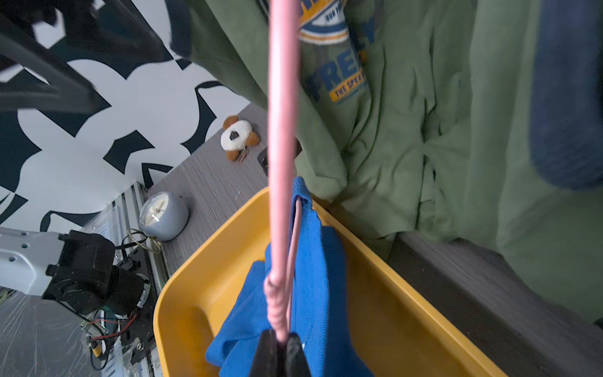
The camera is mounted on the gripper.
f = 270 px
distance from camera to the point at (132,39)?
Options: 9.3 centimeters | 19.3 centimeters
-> 19.3 centimeters
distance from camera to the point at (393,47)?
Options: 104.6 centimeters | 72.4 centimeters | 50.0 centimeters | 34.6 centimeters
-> 34.6 centimeters
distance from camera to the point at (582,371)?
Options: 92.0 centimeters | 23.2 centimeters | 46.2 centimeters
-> 23.2 centimeters
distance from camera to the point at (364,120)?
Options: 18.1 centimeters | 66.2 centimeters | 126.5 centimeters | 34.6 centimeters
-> 34.6 centimeters
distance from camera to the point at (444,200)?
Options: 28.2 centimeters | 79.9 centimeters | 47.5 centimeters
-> 28.2 centimeters
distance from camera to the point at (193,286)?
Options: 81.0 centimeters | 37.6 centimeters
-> 37.6 centimeters
